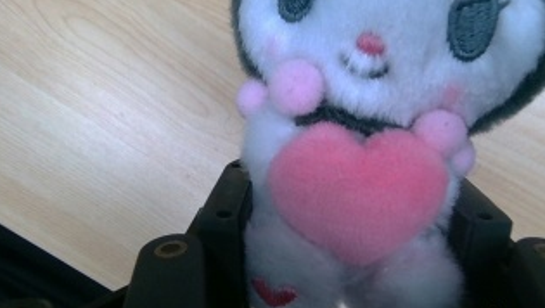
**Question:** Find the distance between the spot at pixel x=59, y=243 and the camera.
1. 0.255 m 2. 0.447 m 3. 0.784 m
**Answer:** 1

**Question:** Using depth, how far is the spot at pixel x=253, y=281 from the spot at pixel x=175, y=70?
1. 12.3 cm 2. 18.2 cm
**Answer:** 2

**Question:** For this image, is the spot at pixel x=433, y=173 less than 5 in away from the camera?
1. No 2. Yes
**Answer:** 2

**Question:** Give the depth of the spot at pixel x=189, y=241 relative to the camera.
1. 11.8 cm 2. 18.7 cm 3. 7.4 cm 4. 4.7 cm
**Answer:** 3

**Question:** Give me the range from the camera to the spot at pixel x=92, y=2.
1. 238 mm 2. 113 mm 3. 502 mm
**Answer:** 1

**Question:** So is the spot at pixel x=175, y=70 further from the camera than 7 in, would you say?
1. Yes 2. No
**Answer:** 1

